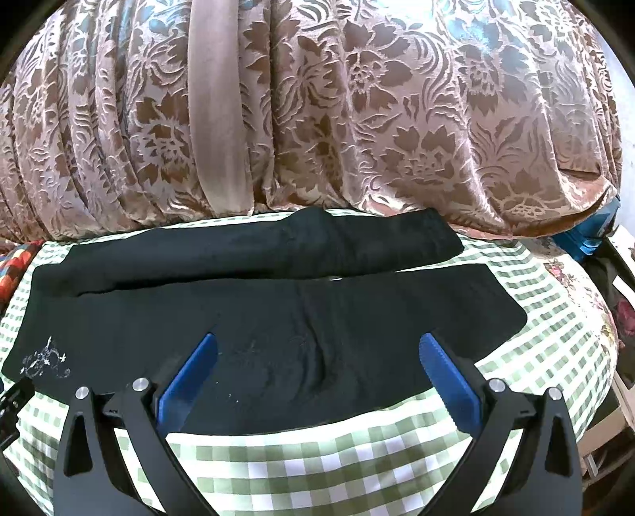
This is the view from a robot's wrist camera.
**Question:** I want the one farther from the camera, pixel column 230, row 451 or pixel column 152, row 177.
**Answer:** pixel column 152, row 177

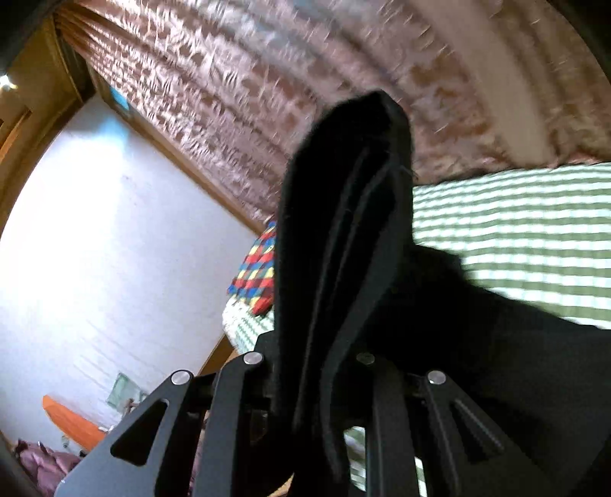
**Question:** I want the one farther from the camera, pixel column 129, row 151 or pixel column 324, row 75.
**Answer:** pixel column 129, row 151

